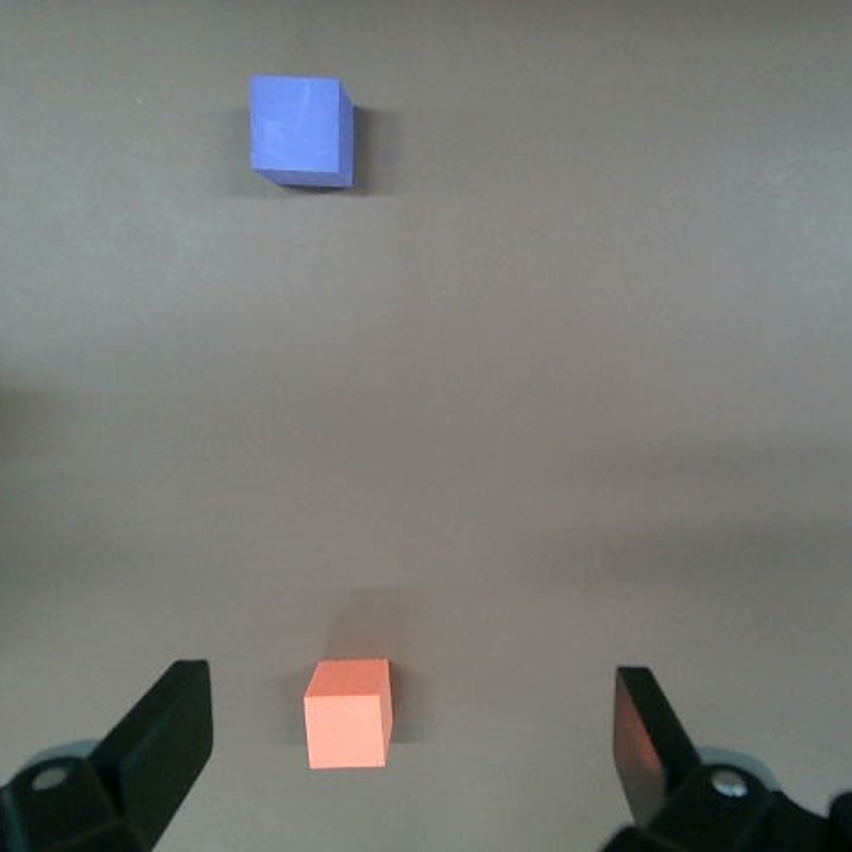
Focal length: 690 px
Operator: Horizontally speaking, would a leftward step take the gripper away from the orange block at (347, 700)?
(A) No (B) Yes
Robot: (A) No
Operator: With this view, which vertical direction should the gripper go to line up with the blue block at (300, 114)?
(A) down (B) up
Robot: (B) up
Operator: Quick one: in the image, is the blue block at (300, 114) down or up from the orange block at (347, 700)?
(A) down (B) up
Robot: (B) up
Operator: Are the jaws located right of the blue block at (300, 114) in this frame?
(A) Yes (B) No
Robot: (A) Yes
